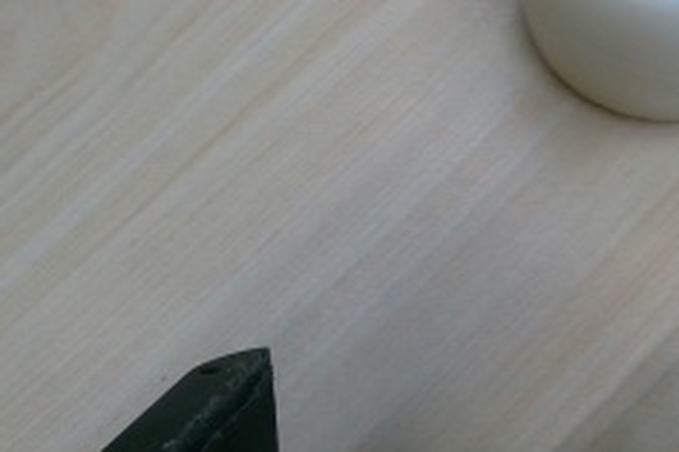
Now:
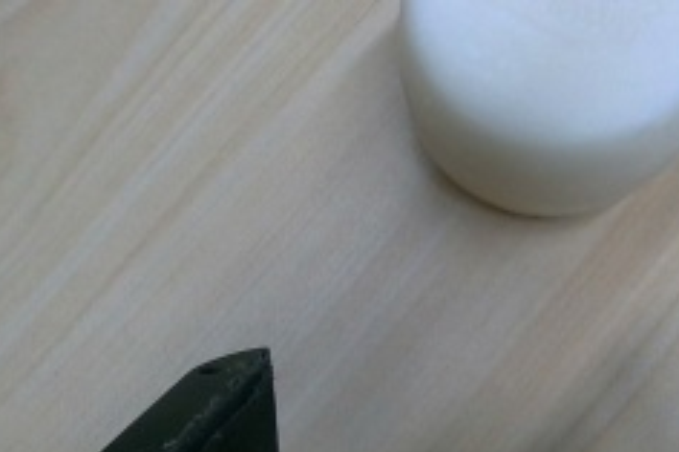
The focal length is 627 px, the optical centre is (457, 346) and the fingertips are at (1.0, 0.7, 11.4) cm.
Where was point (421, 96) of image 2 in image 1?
out of view
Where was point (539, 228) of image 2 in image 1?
[647, 134]
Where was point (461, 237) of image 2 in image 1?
[561, 141]
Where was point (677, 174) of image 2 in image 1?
out of view
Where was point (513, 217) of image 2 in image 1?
[621, 119]
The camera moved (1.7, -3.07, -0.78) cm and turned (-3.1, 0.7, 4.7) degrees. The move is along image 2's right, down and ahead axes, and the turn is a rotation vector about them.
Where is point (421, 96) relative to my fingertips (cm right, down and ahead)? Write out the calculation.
Same point in image 1: out of view, so can't triangulate
Estimated depth: about 11.9 cm
Right of the camera = (x - centre x) * depth / focal length = (421 - 457) * 11.9 / 627 = -0.7 cm
Down from the camera = (y - centre y) * depth / focal length = (96 - 346) * 11.9 / 627 = -4.7 cm
Offset = (right, down, depth) - fingertips = (-0.7, -4.7, 11.9) - (1.0, 0.7, 11.4) = (-1.7, -5.4, 0.5) cm
Between the fingers? no
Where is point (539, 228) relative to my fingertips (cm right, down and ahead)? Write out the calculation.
Same point in image 1: (647, 134)
Lens distortion: small
With the camera's turn undone = (647, 134) rotated by (3.1, -0.7, -4.7) degrees = (623, 81)
Shift in y = 81 - 228 = -147 px
Pixels from centre = 81 - 346 = -265 px
Depth = (focal length * move down - pixels from centre * move ahead) / shift = (627 * (-3.07) - (-265) * (-0.78)) / (-147) = (-1924.89 - 206.7) / (-147) = -2131.59 / (-147) = 14.5 cm
Right of the camera = (x - centre x) * depth / focal length = (539 - 457) * 14.5 / 627 = 1.9 cm
Down from the camera = (y - centre y) * depth / focal length = (228 - 346) * 14.5 / 627 = -2.7 cm
Offset = (right, down, depth) - fingertips = (1.9, -2.7, 14.5) - (1.0, 0.7, 11.4) = (0.9, -3.4, 3.1) cm
Between the fingers? no
